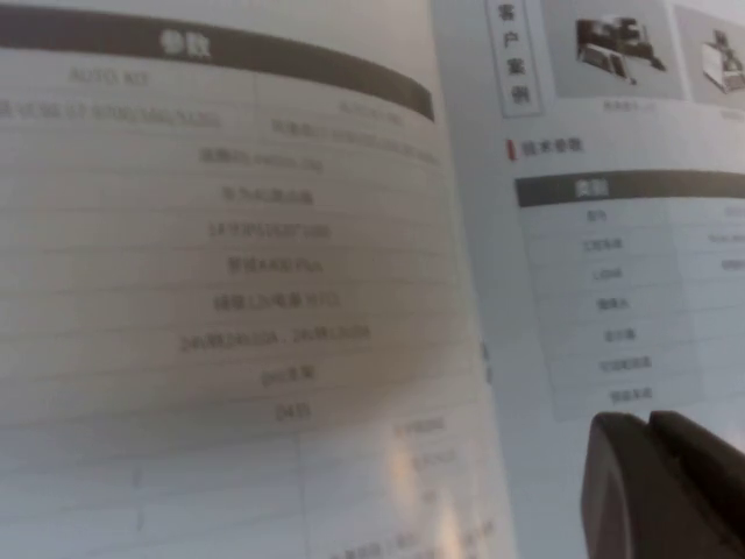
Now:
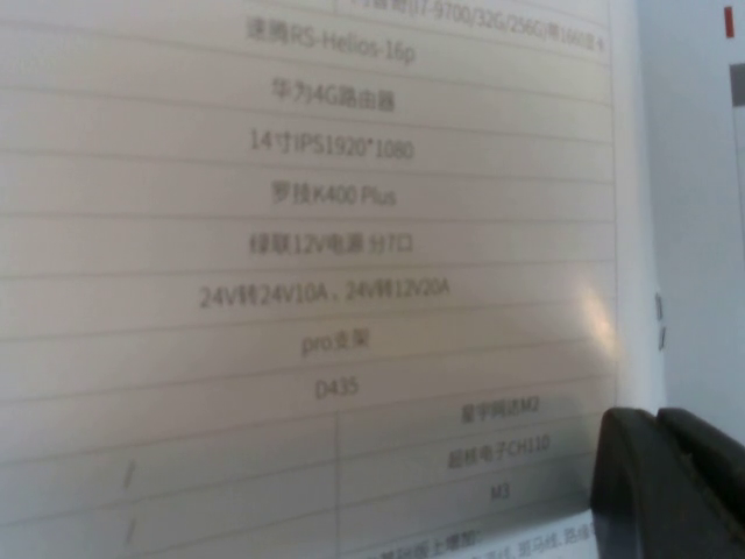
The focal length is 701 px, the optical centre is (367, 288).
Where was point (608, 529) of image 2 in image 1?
on the gripper
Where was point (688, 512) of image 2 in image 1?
on the gripper
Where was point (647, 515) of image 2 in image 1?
on the gripper
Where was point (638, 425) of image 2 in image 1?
on the gripper
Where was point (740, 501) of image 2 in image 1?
on the gripper
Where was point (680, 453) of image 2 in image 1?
on the gripper
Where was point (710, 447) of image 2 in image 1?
on the gripper
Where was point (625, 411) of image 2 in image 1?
on the gripper
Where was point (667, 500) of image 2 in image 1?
on the gripper
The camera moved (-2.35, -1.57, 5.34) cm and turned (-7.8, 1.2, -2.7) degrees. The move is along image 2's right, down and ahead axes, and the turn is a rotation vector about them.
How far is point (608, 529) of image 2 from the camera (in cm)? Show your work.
Match in image 1: it moves with the camera, so can't triangulate
Depth by eye ≈ 10.4 cm
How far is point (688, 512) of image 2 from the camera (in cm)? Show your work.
Match in image 1: it moves with the camera, so can't triangulate
Depth by eye ≈ 8.0 cm
